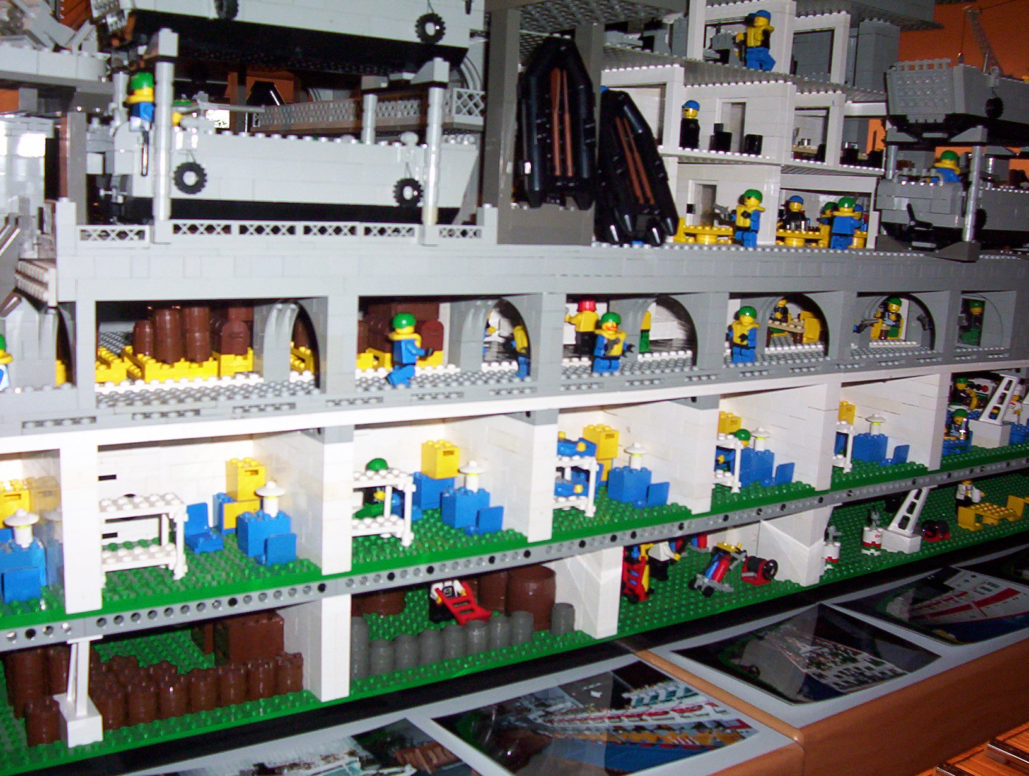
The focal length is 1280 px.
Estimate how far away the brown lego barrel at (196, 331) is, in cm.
69.3
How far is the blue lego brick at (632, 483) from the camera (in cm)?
83.9
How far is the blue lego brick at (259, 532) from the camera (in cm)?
66.6
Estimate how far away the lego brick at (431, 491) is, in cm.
76.6
